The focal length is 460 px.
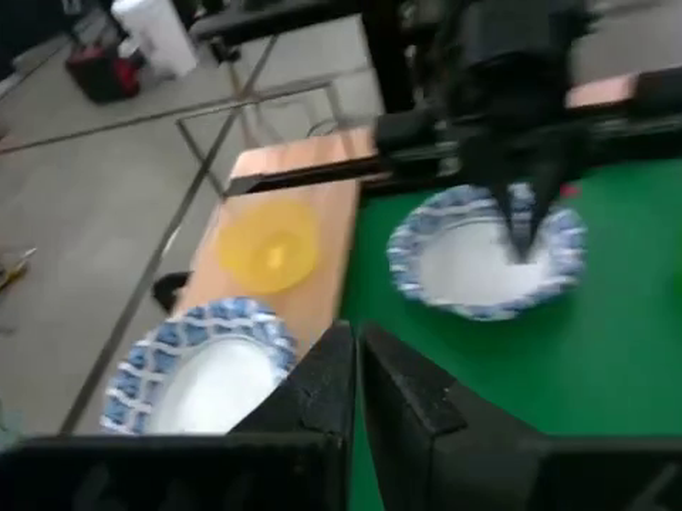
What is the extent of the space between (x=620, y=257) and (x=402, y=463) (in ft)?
1.572

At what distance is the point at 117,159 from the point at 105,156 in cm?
15.2

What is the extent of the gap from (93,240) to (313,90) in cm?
150.2

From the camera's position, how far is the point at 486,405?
6.7 cm

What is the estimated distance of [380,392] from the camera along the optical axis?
81 millimetres

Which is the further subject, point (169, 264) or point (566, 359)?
point (169, 264)

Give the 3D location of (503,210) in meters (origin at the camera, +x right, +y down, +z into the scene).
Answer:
(0.097, -0.027, 0.283)

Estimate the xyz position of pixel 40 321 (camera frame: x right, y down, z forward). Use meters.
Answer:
(-1.407, 0.309, 2.056)

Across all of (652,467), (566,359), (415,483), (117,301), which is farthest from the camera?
(117,301)

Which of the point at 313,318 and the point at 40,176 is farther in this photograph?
the point at 40,176

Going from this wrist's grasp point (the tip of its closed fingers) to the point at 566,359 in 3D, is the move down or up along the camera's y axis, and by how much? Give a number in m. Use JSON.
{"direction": "down", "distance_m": 0.072}

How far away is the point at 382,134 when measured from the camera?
0.311m

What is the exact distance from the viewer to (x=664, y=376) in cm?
38.4

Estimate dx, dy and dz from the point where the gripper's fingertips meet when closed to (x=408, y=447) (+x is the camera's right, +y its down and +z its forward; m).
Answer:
(0.006, 0.008, -0.043)

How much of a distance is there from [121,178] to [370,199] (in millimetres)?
2590

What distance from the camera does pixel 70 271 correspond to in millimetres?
2259

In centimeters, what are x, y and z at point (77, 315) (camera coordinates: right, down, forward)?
(-119.6, 27.4, 200.5)

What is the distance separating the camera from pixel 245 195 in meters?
0.690

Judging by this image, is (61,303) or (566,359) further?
(61,303)

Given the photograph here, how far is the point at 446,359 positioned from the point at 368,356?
14.87 inches

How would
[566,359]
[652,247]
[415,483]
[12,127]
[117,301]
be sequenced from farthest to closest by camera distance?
1. [12,127]
2. [117,301]
3. [652,247]
4. [566,359]
5. [415,483]

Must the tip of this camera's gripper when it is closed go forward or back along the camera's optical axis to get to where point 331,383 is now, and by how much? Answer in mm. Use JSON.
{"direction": "back", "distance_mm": 37}

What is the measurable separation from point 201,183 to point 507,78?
2.389 metres

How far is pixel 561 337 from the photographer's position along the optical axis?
0.428m

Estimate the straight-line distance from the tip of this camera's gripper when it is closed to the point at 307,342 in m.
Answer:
0.345

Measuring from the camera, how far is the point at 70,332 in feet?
6.381

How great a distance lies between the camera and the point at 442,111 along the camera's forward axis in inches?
11.59
